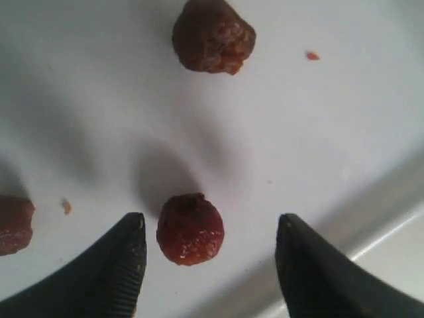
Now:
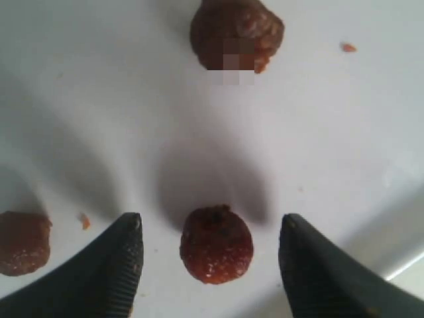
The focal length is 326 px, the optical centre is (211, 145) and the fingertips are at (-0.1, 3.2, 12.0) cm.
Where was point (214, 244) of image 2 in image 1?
[189, 228]
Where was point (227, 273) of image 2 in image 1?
[199, 255]
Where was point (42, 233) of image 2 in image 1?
[25, 216]
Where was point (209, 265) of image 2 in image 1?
[183, 248]
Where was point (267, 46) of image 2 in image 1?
[241, 51]
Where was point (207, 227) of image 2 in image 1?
[183, 213]
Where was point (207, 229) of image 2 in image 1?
[182, 215]
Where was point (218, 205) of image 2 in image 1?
[194, 193]
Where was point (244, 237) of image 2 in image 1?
[216, 222]
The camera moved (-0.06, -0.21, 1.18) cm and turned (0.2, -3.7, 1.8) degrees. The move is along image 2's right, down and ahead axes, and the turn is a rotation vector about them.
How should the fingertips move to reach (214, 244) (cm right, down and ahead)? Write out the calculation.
Match in image 1: (189, 228)
Lens distortion: small
Without the rotation = (189, 228) rotated by (-0.2, 3.7, -1.8) degrees = (213, 229)
Disparity in y = 229 - 244 = -15 px
Pixels from centre = 229 - 145 = 84 px
Depth = (focal length * move down - pixels from centre * move ahead) / disparity = (326 * (-0.21) - 84 * 1.18) / (-15) = (-68.46 - 99.12) / (-15) = -167.58 / (-15) = 11.2 cm
Right of the camera = (x - centre x) * depth / focal length = (214 - 211) * 11.2 / 326 = 0.1 cm
Down from the camera = (y - centre y) * depth / focal length = (244 - 145) * 11.2 / 326 = 3.4 cm
Offset = (right, down, depth) - fingertips = (0.1, 3.4, 11.2) - (-0.1, 3.2, 12.0) = (0.2, 0.2, -0.8) cm
Between the fingers? yes
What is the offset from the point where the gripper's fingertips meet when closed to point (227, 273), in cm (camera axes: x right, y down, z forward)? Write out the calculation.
Match in image 1: (199, 255)
Lens distortion: small
Without the rotation = (199, 255) rotated by (-0.2, 3.7, -1.8) degrees = (224, 256)
Disparity in y = 256 - 273 = -17 px
Pixels from centre = 256 - 145 = 111 px
Depth = (focal length * move down - pixels from centre * move ahead) / disparity = (326 * (-0.21) - 111 * 1.18) / (-17) = (-68.46 - 130.98) / (-17) = -199.44 / (-17) = 11.7 cm
Right of the camera = (x - centre x) * depth / focal length = (227 - 211) * 11.7 / 326 = 0.6 cm
Down from the camera = (y - centre y) * depth / focal length = (273 - 145) * 11.7 / 326 = 4.6 cm
Offset = (right, down, depth) - fingertips = (0.6, 4.6, 11.7) - (-0.1, 3.2, 12.0) = (0.7, 1.4, -0.3) cm
Between the fingers? maybe
